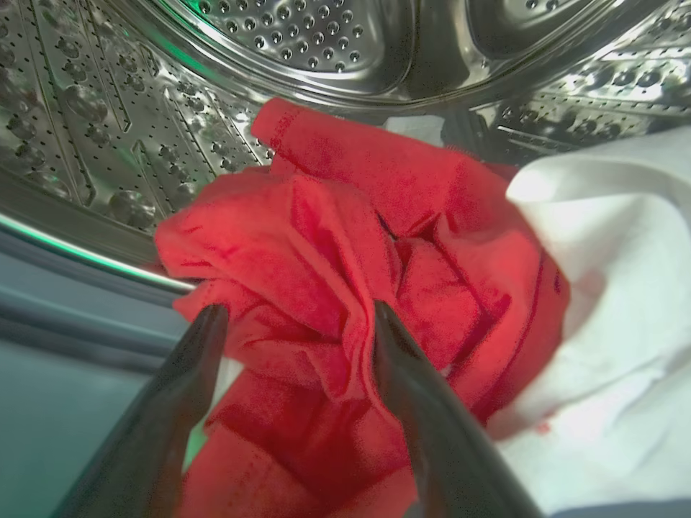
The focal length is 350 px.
* **the spot at pixel (222, 28) z-depth:** 0.276 meters
* **proximity winner the spot at pixel (425, 226) vs the spot at pixel (144, 17):** the spot at pixel (425, 226)
* **estimated depth of the spot at pixel (382, 191):** 0.126 meters
* **depth reading for the spot at pixel (432, 208):** 0.126 meters
* **estimated 3D distance, the spot at pixel (425, 226) to the spot at pixel (382, 191):** 0.020 meters
